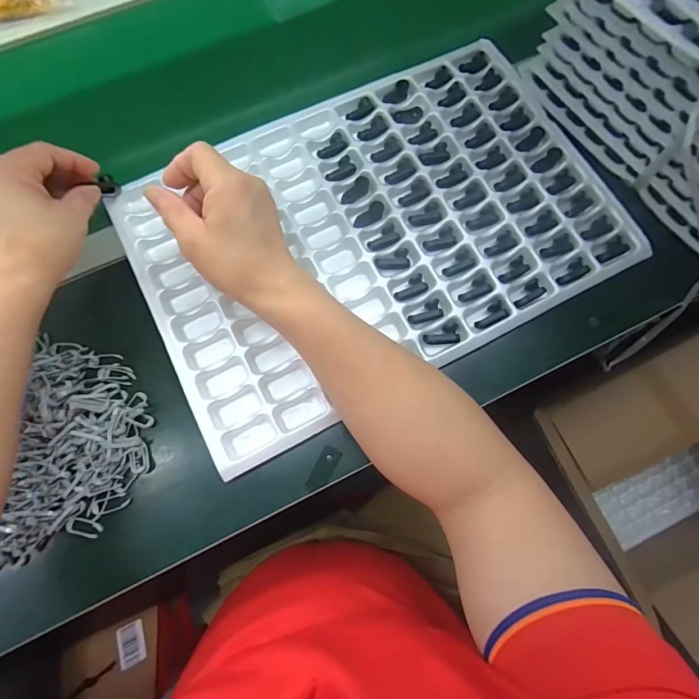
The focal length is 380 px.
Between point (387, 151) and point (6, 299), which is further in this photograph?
point (387, 151)

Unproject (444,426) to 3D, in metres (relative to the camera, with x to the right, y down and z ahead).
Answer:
(0.075, 0.061, 0.302)

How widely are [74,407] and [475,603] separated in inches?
14.59

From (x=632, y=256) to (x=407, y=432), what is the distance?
301 millimetres

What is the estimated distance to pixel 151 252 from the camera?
398mm

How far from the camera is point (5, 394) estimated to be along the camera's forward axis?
0.278 metres

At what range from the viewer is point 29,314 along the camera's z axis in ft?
0.965

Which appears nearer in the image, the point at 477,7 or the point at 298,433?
the point at 298,433

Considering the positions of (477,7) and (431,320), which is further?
(477,7)

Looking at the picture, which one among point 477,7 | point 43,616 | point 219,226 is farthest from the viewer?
point 477,7

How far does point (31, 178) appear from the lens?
1.005ft

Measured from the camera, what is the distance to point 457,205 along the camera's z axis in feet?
1.333

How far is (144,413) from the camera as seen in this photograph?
358mm

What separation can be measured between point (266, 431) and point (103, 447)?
144 millimetres

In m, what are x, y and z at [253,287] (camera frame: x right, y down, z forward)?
(-0.070, -0.045, 0.279)

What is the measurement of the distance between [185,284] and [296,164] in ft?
0.586

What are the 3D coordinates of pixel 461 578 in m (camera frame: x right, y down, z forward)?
(0.084, 0.173, 0.288)

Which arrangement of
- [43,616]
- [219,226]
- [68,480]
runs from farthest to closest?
[43,616] → [68,480] → [219,226]

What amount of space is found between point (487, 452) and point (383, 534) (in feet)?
0.814

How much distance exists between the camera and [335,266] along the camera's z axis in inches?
15.72

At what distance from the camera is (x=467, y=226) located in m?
0.404

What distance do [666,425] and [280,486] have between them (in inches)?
33.16

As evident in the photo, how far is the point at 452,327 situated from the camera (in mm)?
372
